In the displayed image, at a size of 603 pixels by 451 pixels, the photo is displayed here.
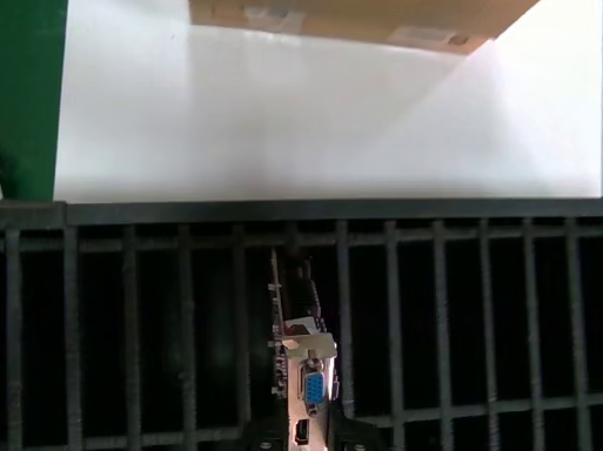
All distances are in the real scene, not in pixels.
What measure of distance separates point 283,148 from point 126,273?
0.668 feet

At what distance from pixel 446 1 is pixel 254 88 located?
186 millimetres

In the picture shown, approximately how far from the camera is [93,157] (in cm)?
42.0

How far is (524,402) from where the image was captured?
36.1 cm

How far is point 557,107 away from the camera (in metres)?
0.531

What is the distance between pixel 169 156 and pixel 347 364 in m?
0.249

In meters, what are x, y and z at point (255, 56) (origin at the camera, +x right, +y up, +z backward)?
(-0.045, 0.165, -0.455)

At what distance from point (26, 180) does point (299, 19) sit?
3.035 ft

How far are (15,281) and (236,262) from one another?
14.9 centimetres

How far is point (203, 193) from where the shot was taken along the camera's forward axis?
1.435 feet

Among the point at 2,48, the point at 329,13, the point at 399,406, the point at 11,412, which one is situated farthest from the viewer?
the point at 2,48

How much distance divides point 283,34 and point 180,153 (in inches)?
6.19

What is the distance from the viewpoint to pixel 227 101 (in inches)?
17.60

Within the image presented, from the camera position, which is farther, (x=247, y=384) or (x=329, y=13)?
(x=329, y=13)

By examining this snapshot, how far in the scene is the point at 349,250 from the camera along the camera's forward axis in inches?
13.99

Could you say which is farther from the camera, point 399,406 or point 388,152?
point 388,152

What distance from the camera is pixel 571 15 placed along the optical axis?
0.546 meters

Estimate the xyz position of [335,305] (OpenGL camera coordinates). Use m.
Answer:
(0.026, -0.061, -0.350)

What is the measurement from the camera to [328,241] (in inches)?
13.69

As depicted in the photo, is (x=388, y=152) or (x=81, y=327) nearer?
(x=81, y=327)

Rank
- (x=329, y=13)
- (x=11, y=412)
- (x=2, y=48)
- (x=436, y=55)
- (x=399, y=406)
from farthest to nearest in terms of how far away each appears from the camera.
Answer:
(x=2, y=48), (x=436, y=55), (x=329, y=13), (x=399, y=406), (x=11, y=412)

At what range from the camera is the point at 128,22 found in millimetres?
434

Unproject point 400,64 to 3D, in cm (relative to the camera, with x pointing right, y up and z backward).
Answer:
(10.2, 16.7, -48.7)
